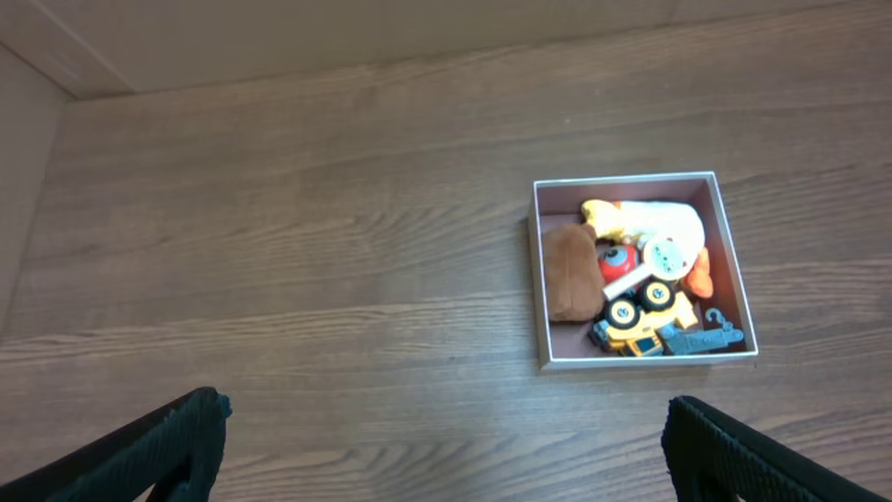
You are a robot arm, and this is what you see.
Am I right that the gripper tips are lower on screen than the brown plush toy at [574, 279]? yes
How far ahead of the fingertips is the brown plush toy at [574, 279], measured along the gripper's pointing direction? roughly 33.1 centimetres
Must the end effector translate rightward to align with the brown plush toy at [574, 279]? yes
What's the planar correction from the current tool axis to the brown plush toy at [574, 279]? right: 12.9 centimetres, down: 15.6 centimetres
